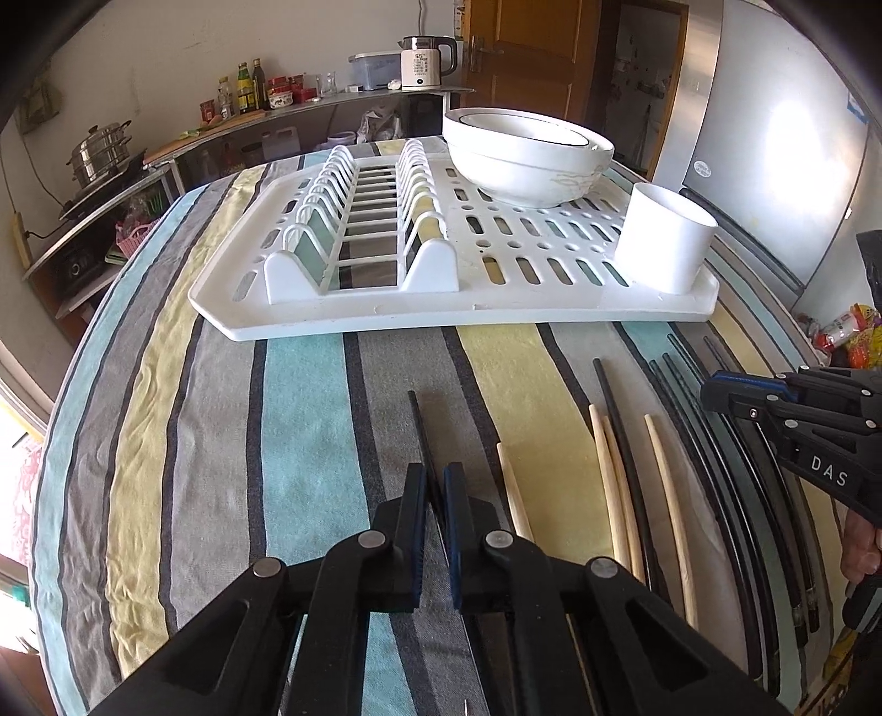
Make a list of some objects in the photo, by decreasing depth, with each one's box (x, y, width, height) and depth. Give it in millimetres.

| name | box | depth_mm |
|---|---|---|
| clear plastic container | [262, 126, 39, 36] | 1014 |
| white plastic dish rack | [189, 139, 530, 202] | 222 |
| white bowl | [443, 107, 171, 101] | 201 |
| white cup | [615, 183, 103, 111] | 170 |
| wooden chopstick | [497, 442, 38, 99] | 117 |
| wooden chopstick | [603, 416, 43, 168] | 111 |
| wooden chopstick | [589, 404, 44, 168] | 109 |
| wooden chopstick | [644, 414, 54, 216] | 107 |

